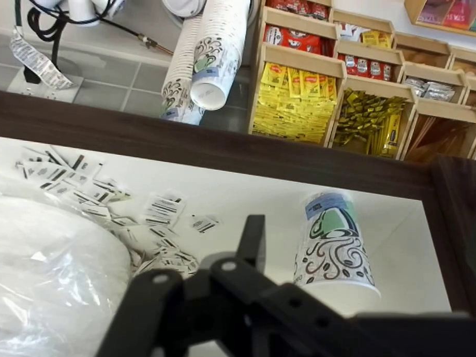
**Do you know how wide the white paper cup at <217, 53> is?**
2.8 inches

